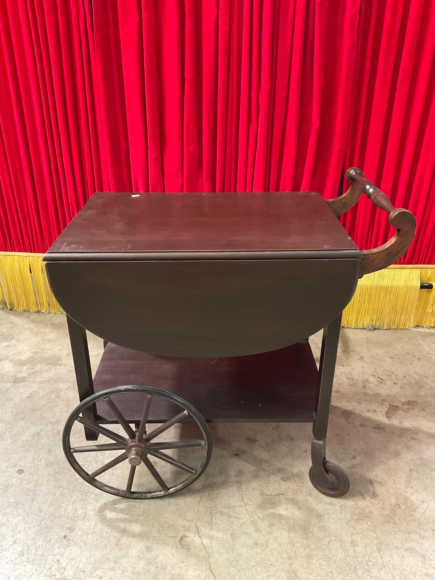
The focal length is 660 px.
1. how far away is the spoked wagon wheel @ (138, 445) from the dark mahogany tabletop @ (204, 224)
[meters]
0.55
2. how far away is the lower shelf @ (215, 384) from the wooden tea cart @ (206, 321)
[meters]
0.32
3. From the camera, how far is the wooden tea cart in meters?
1.45
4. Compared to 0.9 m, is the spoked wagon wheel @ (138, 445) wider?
no
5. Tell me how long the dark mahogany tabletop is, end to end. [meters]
0.64
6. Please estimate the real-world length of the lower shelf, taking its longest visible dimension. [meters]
0.58
